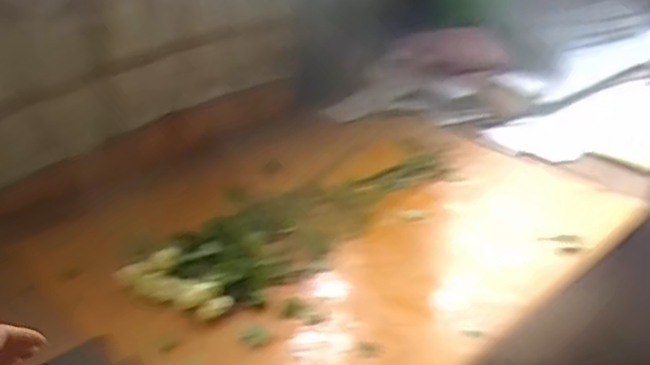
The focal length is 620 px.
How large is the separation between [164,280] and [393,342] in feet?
1.294

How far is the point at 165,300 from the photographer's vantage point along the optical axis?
1013mm

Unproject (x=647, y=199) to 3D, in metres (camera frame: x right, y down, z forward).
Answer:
(0.672, 0.036, 1.280)

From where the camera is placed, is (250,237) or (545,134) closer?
(250,237)

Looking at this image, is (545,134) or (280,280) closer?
(280,280)

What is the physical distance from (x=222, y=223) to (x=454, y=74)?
98.4cm

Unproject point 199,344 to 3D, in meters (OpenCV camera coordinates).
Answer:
(-0.195, 0.253, 0.960)

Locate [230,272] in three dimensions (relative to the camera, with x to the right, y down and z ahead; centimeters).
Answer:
(-16.2, 15.5, 105.4)

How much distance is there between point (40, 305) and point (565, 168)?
3.768ft

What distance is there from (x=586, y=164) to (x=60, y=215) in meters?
1.184

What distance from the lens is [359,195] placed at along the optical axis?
1.311 m

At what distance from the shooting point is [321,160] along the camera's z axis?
5.193 feet

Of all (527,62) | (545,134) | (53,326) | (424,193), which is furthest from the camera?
(527,62)

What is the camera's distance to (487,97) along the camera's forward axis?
1779 millimetres

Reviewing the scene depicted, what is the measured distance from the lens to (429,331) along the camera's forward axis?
103.0 cm

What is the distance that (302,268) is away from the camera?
1.121 meters

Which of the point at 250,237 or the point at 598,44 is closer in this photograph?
the point at 250,237

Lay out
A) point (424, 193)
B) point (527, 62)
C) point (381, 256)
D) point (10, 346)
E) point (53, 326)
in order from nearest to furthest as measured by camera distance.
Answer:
point (10, 346)
point (53, 326)
point (381, 256)
point (424, 193)
point (527, 62)

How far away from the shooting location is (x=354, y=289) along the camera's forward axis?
1094 millimetres

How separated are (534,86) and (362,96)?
503 millimetres

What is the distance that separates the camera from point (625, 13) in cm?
229.7

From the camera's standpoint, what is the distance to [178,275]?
103.1 cm

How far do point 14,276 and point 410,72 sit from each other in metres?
1.193
